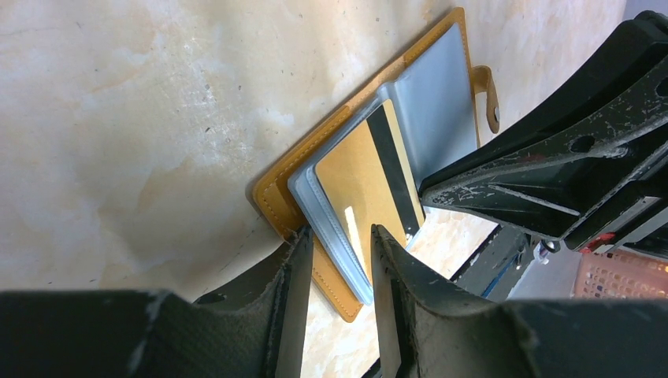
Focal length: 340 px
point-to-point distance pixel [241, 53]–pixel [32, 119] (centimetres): 6.0
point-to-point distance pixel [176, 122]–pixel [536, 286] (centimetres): 56.1
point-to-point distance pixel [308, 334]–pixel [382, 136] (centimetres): 10.8
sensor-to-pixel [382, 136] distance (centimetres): 16.0
